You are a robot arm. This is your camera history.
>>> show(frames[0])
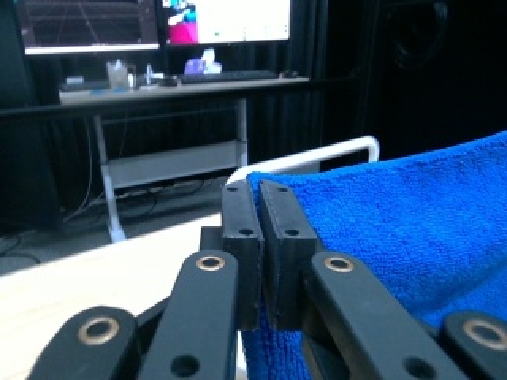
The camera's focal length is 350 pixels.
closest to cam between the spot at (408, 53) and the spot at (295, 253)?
the spot at (295, 253)

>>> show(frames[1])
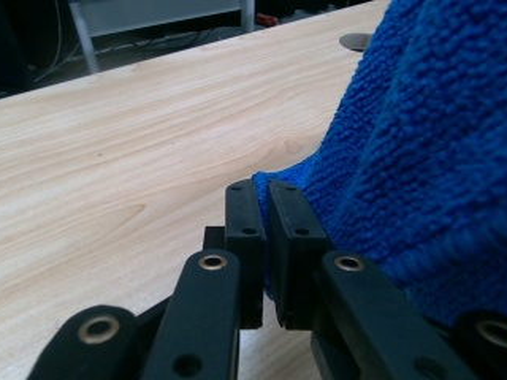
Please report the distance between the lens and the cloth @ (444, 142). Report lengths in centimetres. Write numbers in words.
ten centimetres

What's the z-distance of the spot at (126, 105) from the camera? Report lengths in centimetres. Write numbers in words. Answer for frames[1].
twenty-six centimetres

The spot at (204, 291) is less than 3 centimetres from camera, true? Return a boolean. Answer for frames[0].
false

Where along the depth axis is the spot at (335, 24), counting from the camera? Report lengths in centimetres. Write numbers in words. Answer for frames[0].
one hundred forty-eight centimetres

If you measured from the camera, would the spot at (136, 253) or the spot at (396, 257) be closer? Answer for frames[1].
the spot at (396, 257)

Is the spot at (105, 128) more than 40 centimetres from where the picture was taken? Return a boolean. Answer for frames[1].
false

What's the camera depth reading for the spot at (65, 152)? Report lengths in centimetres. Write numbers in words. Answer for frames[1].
twenty-two centimetres

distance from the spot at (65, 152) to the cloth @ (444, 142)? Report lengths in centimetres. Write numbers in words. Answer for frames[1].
twenty-two centimetres

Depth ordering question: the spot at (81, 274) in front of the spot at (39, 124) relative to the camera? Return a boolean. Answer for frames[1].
true

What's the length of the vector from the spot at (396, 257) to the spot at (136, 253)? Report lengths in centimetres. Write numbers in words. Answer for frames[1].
twelve centimetres

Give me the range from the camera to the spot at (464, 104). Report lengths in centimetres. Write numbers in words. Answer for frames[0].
one hundred thirty-three centimetres

